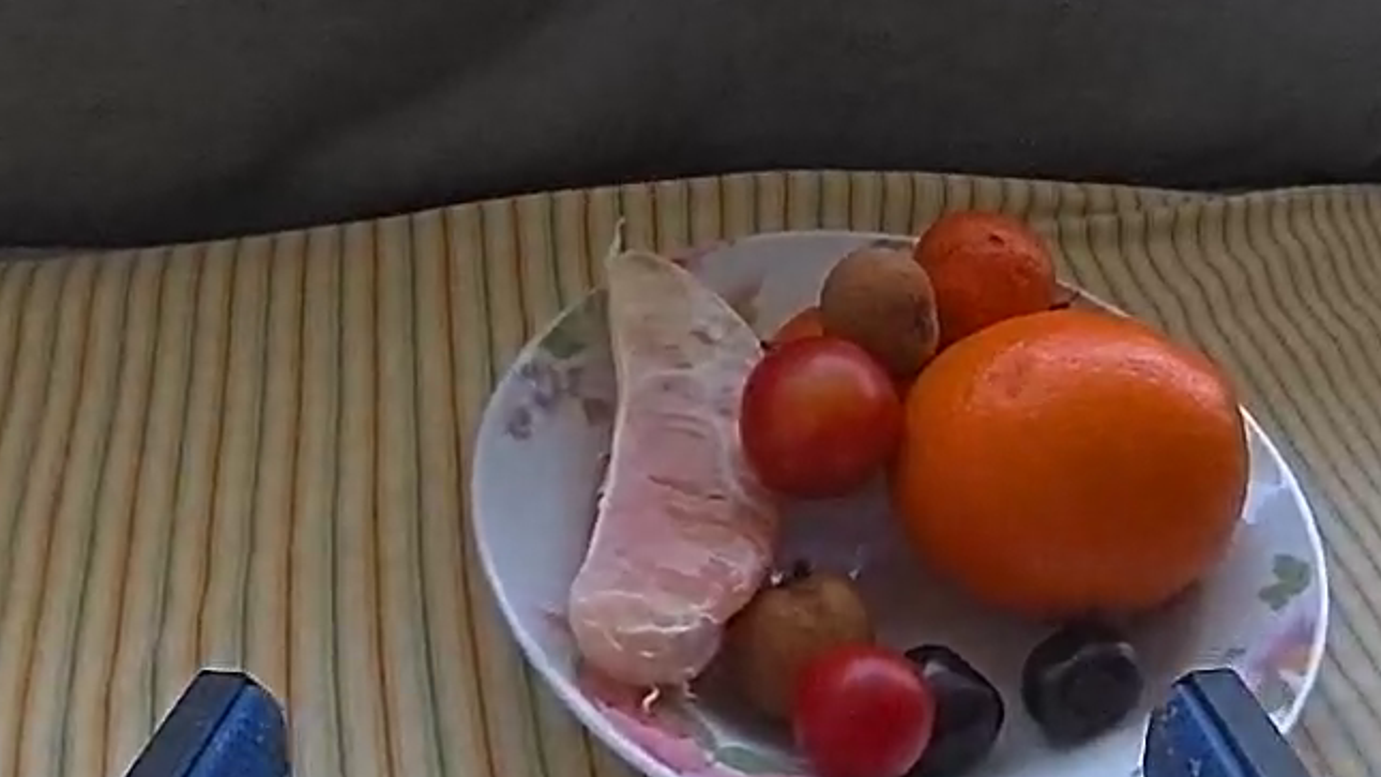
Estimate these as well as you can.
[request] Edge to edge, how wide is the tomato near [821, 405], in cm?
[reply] 3.1 cm
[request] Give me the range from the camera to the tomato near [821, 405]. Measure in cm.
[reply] 25.0 cm
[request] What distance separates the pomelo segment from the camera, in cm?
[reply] 24.5 cm
